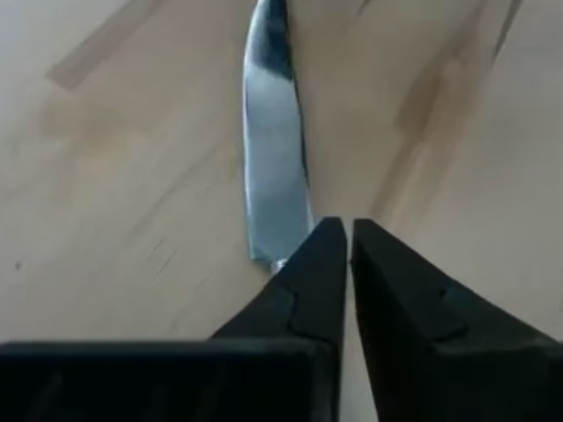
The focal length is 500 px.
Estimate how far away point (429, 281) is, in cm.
7.4
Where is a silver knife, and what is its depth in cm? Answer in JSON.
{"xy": [277, 192], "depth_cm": 14.9}
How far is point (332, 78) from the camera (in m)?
0.177
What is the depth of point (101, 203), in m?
0.143
